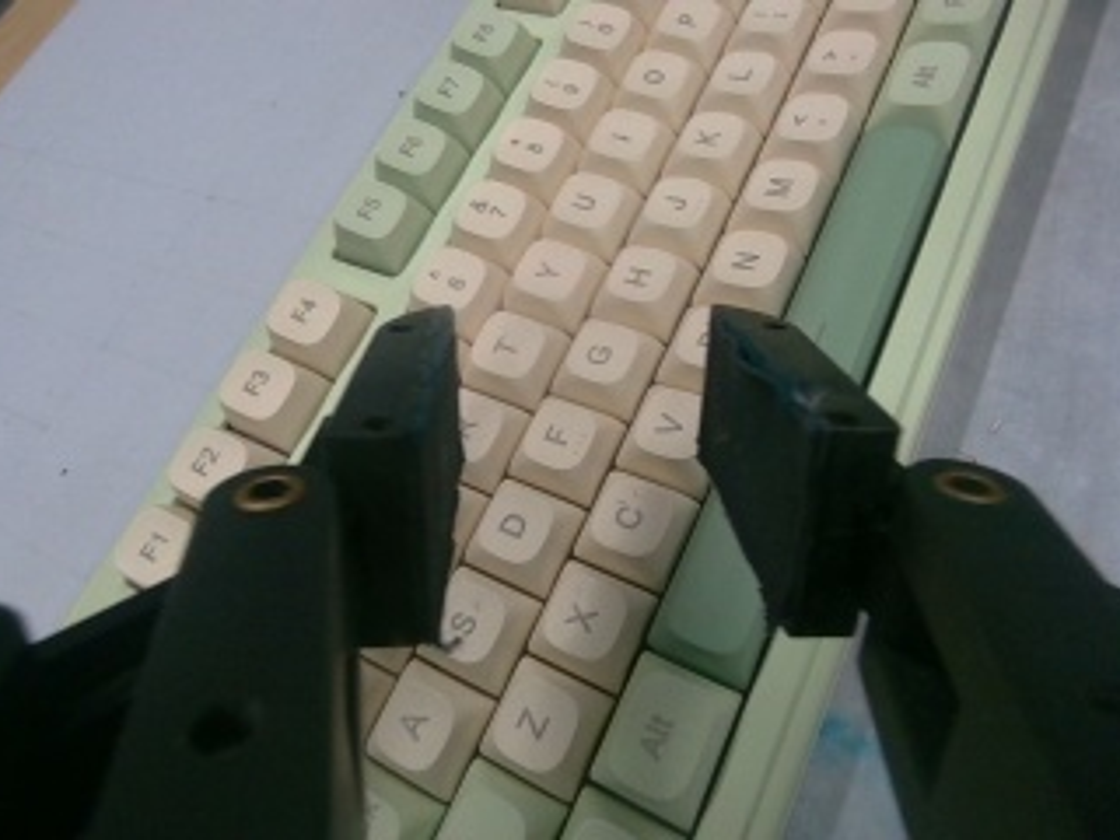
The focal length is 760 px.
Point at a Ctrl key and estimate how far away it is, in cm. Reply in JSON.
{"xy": [659, 757], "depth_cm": 11.6}
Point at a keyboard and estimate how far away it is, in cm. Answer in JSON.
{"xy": [652, 159], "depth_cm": 16.8}
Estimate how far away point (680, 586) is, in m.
0.127
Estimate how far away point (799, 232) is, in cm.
15.2
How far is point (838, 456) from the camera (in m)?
0.076
